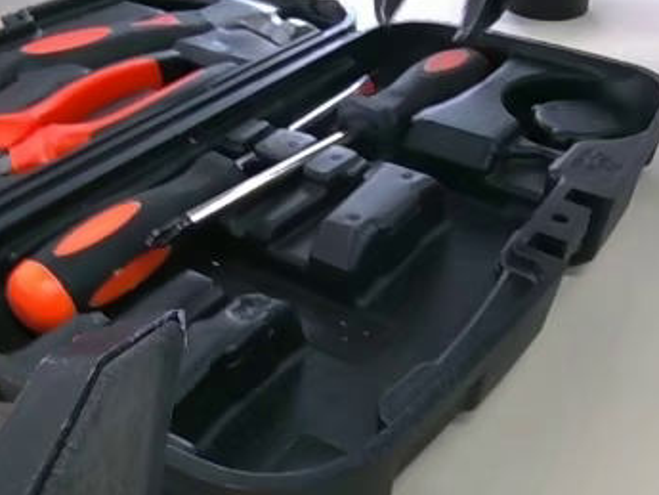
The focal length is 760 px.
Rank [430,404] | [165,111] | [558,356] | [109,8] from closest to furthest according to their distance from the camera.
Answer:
1. [430,404]
2. [558,356]
3. [165,111]
4. [109,8]

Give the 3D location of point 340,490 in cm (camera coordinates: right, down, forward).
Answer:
(0.2, 4.8, 14.5)

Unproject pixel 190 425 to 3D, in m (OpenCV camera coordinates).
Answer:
(-0.032, 0.041, 0.175)

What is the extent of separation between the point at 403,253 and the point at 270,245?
40 millimetres

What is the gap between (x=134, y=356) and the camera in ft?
0.271

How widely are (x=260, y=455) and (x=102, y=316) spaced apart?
0.054 m

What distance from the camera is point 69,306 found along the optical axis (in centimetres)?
20.2

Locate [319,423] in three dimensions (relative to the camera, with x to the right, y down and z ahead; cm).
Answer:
(-0.2, 4.3, 18.4)

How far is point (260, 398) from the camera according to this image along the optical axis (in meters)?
0.190

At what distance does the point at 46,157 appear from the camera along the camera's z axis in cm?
25.3

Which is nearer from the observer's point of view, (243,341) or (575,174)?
(243,341)

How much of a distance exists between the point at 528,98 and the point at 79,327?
0.188 m

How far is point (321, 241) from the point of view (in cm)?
22.0

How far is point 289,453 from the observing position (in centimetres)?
17.7

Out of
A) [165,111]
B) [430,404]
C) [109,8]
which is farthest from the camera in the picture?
[109,8]

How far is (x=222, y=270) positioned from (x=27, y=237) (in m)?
0.056

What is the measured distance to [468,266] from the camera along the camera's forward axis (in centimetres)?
23.1

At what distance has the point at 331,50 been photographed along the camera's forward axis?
1.004 ft

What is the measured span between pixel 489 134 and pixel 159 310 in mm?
124

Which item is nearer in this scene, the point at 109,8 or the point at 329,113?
the point at 329,113

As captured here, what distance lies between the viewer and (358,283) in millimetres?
216

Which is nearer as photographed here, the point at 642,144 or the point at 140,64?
the point at 642,144

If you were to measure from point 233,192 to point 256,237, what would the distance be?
0.060 feet
